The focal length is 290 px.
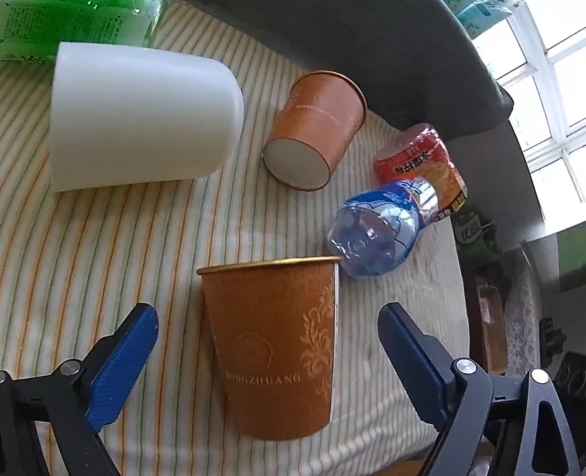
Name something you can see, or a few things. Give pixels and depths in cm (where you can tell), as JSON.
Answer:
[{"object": "white cup", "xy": [141, 122], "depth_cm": 10.2}, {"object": "striped cushion", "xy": [12, 251]}, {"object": "red-orange snack bag", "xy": [418, 165], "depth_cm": 28.6}, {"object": "green bottle", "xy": [69, 21], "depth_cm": 9.4}, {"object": "blue-labelled water bottle", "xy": [380, 236]}, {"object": "orange paper cup", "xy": [279, 346], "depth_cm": 11.4}]

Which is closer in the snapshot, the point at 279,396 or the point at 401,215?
the point at 279,396

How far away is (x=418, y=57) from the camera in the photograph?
0.34m

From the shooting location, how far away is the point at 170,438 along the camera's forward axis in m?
0.12

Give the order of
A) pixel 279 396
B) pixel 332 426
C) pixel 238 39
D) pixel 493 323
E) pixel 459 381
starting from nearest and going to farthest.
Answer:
pixel 459 381 → pixel 279 396 → pixel 332 426 → pixel 238 39 → pixel 493 323

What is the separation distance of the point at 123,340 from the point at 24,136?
13.6 cm

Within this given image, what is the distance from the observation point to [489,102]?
379 millimetres

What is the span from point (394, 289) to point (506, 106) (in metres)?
0.41

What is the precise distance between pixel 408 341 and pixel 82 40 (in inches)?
8.38

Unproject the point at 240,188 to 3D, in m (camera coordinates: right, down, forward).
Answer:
(-0.036, -0.034, 0.201)

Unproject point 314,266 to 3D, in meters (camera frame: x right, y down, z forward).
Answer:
(0.009, 0.012, 0.119)

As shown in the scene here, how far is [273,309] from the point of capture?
113 millimetres

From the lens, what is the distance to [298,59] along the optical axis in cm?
33.8

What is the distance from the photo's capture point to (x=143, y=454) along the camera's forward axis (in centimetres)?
10.5

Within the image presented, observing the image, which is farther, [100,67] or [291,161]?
[291,161]

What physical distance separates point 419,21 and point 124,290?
17.04 inches

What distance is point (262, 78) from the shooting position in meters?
0.26

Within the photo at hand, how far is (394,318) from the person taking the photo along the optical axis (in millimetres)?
102
